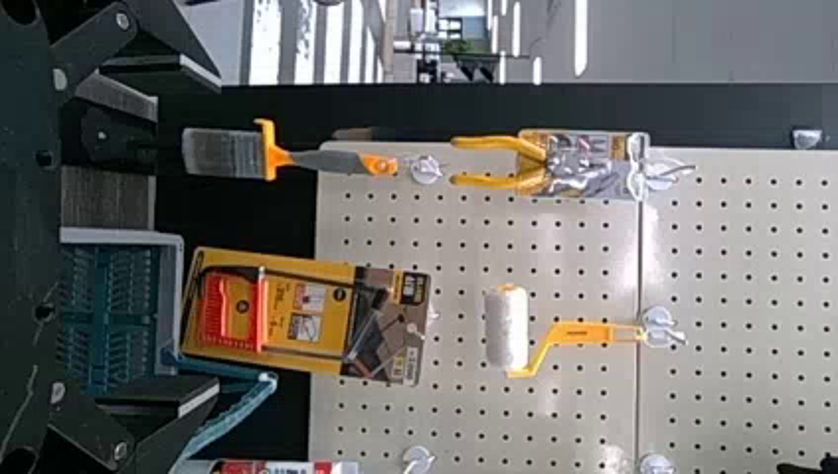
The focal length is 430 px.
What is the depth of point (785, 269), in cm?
50.5
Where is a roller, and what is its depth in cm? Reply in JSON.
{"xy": [504, 299], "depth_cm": 41.4}
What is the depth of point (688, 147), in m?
0.552
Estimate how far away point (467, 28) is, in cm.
516.1
